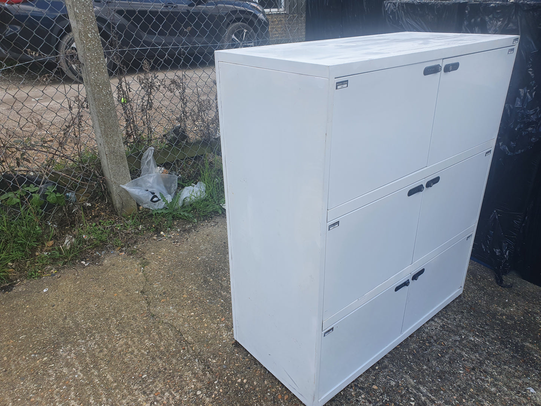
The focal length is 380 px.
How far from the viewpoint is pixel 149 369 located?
193 cm

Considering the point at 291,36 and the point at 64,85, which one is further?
the point at 291,36

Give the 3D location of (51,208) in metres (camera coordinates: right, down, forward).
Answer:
(-1.65, 0.04, 2.83)

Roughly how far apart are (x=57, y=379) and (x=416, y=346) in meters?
1.88

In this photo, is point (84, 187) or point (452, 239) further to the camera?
point (84, 187)

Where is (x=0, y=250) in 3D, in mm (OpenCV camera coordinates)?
(-1837, 322, 2555)

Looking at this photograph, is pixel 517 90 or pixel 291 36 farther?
pixel 291 36

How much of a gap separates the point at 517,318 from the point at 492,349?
351 mm

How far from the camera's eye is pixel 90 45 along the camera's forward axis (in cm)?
251

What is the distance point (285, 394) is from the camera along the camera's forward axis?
180cm

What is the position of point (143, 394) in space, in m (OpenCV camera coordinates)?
(-0.61, 0.92, 1.80)

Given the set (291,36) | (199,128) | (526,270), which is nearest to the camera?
(526,270)

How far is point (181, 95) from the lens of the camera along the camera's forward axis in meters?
3.30

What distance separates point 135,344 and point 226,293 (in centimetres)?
63

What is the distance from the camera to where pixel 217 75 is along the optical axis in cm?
150

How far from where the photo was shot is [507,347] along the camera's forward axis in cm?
204

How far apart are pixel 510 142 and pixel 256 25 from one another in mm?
2833

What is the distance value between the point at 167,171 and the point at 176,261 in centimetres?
96

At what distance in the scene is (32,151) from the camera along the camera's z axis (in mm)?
2973

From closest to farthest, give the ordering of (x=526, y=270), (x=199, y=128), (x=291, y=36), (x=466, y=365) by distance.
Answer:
1. (x=466, y=365)
2. (x=526, y=270)
3. (x=199, y=128)
4. (x=291, y=36)

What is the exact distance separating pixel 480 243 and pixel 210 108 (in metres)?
2.50

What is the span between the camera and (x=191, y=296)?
242 cm

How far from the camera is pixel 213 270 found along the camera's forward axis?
2.66 metres
